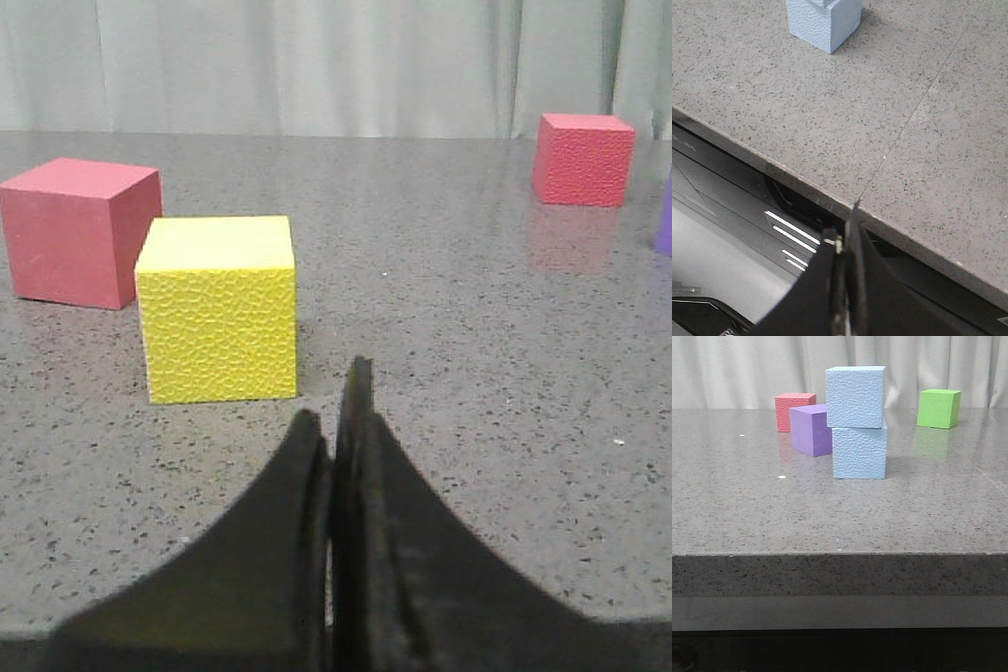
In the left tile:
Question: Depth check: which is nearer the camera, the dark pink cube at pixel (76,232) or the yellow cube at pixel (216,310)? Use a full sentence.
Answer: The nearer to the camera, of the dark pink cube at pixel (76,232) and the yellow cube at pixel (216,310), is the yellow cube.

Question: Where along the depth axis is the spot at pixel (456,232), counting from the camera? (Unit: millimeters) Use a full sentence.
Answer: In camera coordinates, the spot at pixel (456,232) has a depth of 482 mm.

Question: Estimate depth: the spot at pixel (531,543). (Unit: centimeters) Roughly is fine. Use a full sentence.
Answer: In this image, the depth of the spot at pixel (531,543) is roughly 22 cm.

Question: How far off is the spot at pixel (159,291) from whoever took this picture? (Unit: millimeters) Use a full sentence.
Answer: The spot at pixel (159,291) lies at roughly 260 mm from the camera.

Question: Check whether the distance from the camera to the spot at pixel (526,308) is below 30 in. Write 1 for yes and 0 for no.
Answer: 1

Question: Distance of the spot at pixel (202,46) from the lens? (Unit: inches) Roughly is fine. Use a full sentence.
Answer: Along the camera's viewing axis, the spot at pixel (202,46) is 28 in out.

